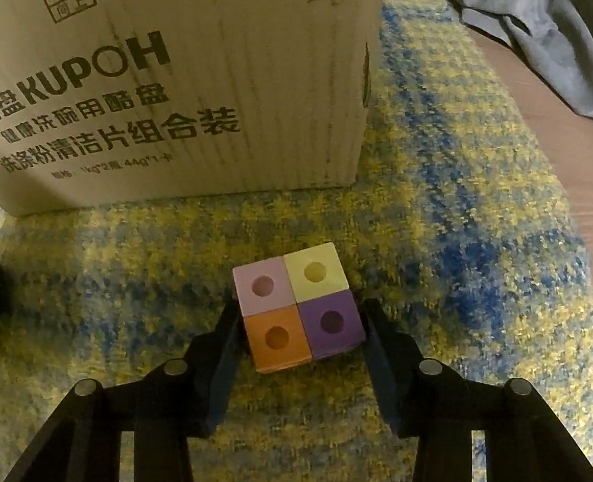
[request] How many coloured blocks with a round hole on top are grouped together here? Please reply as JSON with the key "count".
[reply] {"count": 4}
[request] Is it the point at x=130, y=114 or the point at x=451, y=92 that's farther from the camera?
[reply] The point at x=451, y=92
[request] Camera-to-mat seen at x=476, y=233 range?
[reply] 13.8cm
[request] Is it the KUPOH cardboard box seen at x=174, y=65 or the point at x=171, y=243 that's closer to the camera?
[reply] The KUPOH cardboard box seen at x=174, y=65
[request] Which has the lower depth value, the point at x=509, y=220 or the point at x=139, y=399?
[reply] The point at x=139, y=399
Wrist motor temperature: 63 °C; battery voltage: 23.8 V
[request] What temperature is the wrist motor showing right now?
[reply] 63 °C
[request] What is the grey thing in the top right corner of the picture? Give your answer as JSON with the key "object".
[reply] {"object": "cloth"}
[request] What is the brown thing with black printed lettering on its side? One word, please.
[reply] Box
